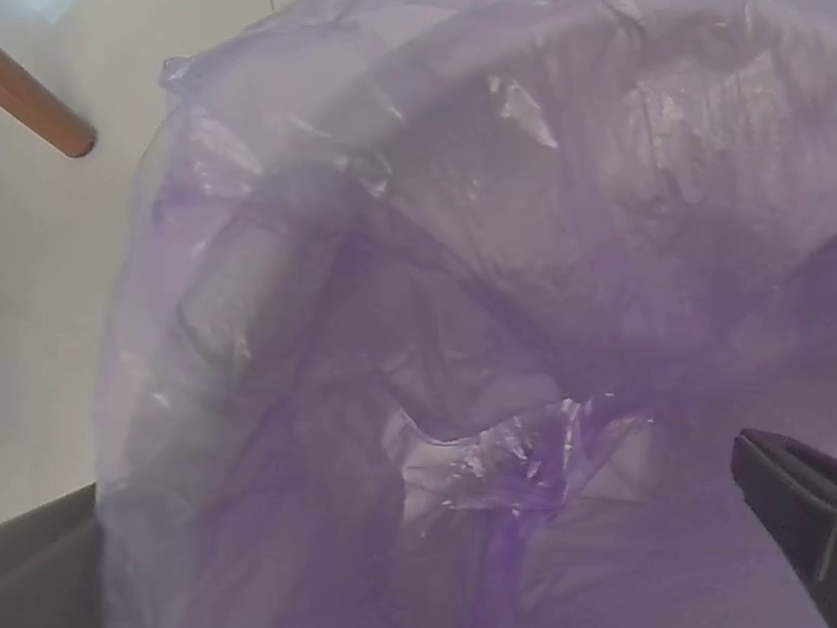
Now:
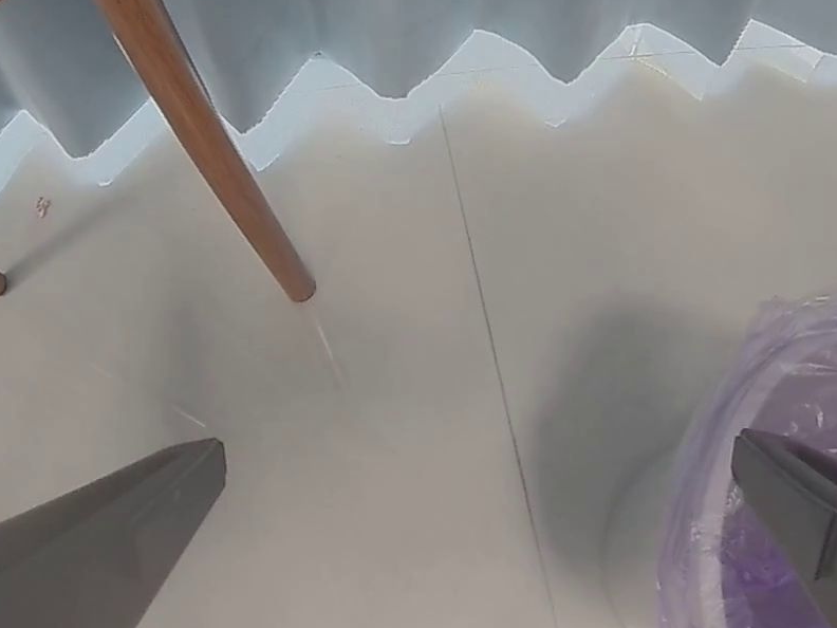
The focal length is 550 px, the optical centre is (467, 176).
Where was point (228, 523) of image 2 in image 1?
[23, 439]
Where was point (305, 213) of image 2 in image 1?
[91, 51]
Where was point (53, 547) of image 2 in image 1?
on the gripper
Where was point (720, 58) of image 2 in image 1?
out of view
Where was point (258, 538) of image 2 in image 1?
[55, 453]
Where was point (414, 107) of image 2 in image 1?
out of view
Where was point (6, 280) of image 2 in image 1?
out of view
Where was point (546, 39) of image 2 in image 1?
out of view
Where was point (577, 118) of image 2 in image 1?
out of view
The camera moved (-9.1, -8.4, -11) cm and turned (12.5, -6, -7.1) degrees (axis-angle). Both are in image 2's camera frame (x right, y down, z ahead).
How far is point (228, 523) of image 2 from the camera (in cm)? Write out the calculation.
Same point in image 1: (23, 439)
Lens distortion: too large to triangulate
Depth ≈ 37.3 cm
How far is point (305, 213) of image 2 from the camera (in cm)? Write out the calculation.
Same point in image 1: (91, 51)
Lens distortion: too large to triangulate
Depth ≈ 54.8 cm
